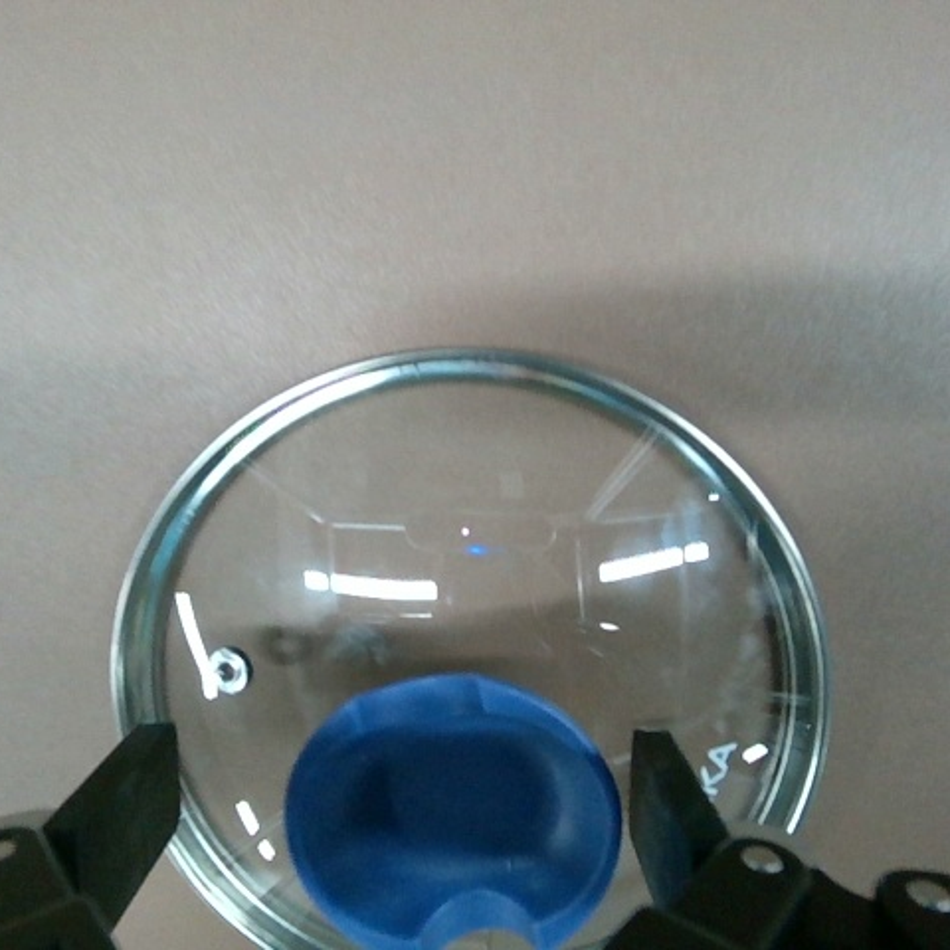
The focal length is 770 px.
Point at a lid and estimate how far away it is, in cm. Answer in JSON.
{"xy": [501, 515], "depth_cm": 18.6}
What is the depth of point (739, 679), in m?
0.189
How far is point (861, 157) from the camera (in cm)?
16.7
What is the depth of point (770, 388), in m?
0.177
